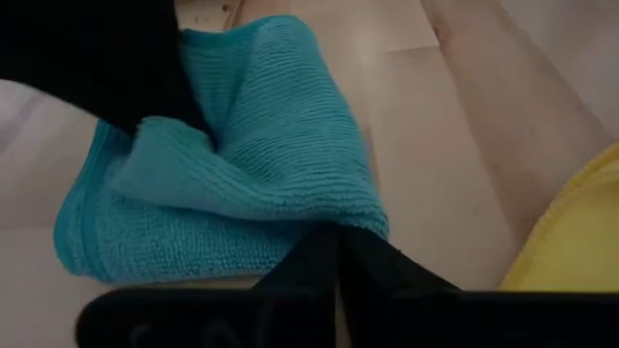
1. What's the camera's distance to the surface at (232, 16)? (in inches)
9.3 in
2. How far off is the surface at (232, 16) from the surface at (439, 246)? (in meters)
0.222 m
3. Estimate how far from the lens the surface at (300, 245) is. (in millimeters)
79 mm
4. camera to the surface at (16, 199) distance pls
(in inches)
5.7 in
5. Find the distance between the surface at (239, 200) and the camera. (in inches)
3.9 in
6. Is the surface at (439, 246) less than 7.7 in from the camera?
yes
